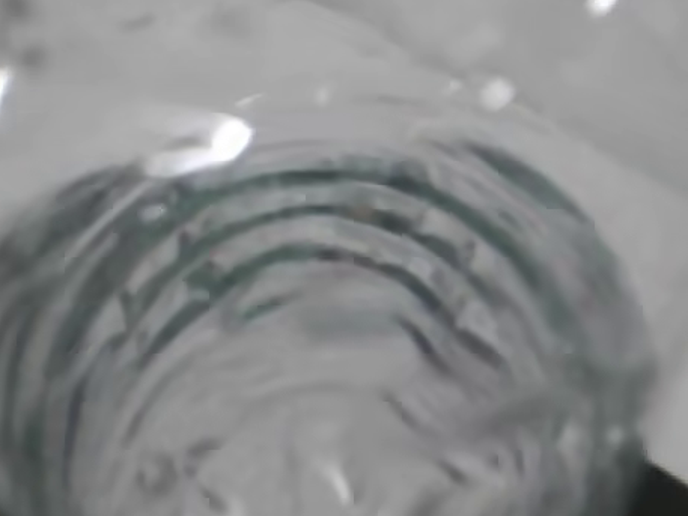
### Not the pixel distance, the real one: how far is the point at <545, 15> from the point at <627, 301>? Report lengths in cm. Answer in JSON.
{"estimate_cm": 21}

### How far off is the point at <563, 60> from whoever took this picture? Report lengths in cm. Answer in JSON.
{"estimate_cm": 48}

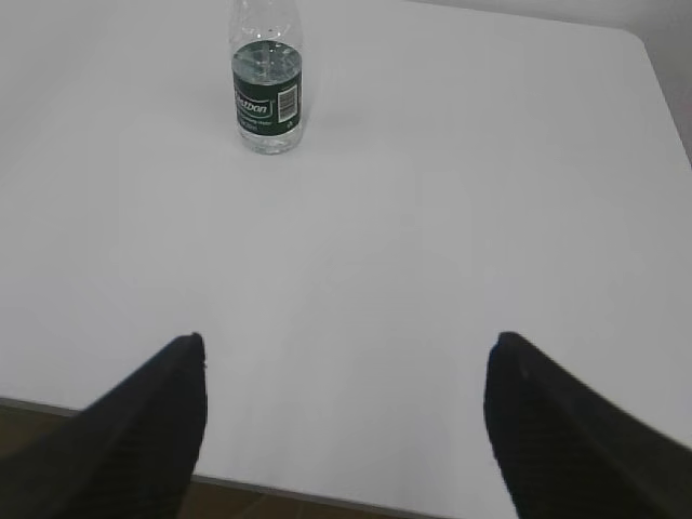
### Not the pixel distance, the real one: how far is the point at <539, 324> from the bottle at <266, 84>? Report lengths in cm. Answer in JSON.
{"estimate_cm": 28}

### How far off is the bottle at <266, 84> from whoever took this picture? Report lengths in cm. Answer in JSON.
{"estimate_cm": 43}

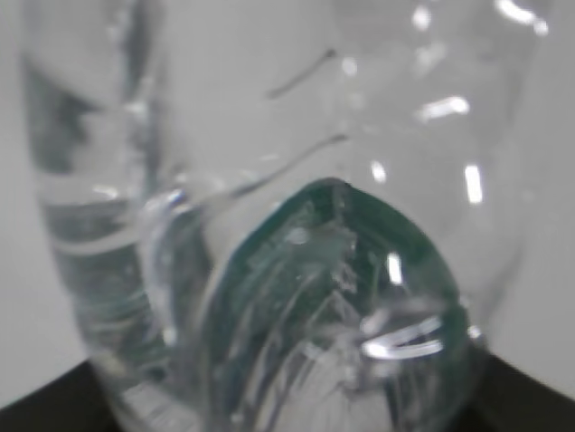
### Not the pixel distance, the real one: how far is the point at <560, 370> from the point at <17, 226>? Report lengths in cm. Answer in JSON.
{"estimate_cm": 36}

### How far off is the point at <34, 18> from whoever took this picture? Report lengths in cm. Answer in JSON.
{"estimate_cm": 30}

